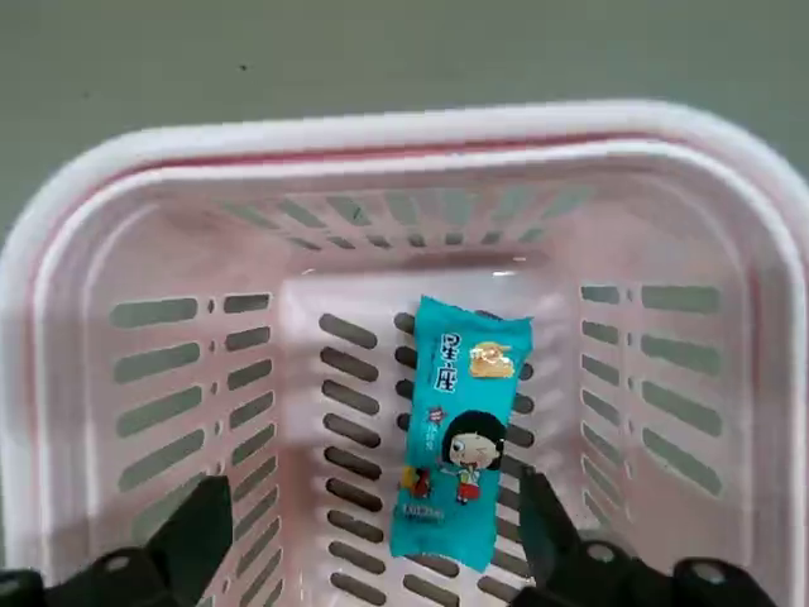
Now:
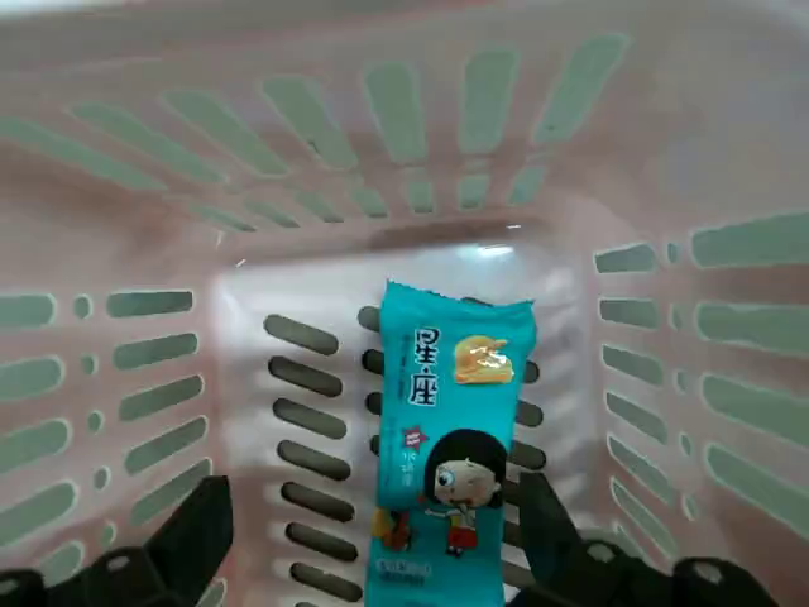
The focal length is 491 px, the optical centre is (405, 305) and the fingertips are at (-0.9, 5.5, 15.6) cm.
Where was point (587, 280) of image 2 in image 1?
[574, 304]
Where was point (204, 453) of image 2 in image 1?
[271, 419]
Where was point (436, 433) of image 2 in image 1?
[453, 412]
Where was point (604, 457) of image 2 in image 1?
[579, 438]
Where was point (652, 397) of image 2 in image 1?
[612, 394]
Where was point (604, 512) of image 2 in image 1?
[577, 482]
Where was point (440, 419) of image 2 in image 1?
[457, 402]
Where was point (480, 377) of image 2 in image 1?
[489, 373]
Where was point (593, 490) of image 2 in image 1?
[570, 464]
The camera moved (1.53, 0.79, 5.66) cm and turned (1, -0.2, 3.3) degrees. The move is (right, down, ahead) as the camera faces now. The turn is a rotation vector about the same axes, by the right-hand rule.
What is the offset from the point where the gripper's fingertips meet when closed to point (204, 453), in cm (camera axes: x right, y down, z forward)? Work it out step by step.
Same point in image 1: (271, 419)
Lens distortion: small
With the camera's turn undone = (271, 419) rotated by (-1, 0.2, -3.3) degrees = (279, 435)
Parallax in x = 279 - 204 = 75 px
Pixels from centre = 279 - 405 = -126 px
Depth = (focal length * move right - pixels from centre * move ahead) / parallax = (491 * 1.53 - (-126) * 5.66) / 75 = (751.23 - (-713.16)) / 75 = 1464.39 / 75 = 19.5 cm
Right of the camera = (x - centre x) * depth / focal length = (204 - 405) * 19.5 / 491 = -8.0 cm
Down from the camera = (y - centre y) * depth / focal length = (453 - 305) * 19.5 / 491 = 5.9 cm
From the fingertips = (right, down, depth) - fingertips = (-8.0, 5.9, 19.5) - (-0.9, 5.5, 15.6) = (-7.1, 0.4, 3.9) cm
Is that point where the fingertips would close? no
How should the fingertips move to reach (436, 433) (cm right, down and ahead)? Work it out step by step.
Same point in image 1: (453, 412)
Lens distortion: small
With the camera's turn undone = (453, 412) rotated by (-1, 0.2, -3.3) degrees = (461, 418)
Parallax in x = 461 - 436 = 25 px
Pixels from centre = 461 - 405 = 56 px
Depth = (focal length * move right - pixels from centre * move ahead) / parallax = (491 * 1.53 - 56 * 5.66) / 25 = (751.23 - 316.96) / 25 = 434.27 / 25 = 17.4 cm
Right of the camera = (x - centre x) * depth / focal length = (436 - 405) * 17.4 / 491 = 1.1 cm
Down from the camera = (y - centre y) * depth / focal length = (433 - 305) * 17.4 / 491 = 4.5 cm
From the fingertips = (right, down, depth) - fingertips = (1.1, 4.5, 17.4) - (-0.9, 5.5, 15.6) = (2.0, -1.0, 1.8) cm
Is that point where the fingertips would close? no
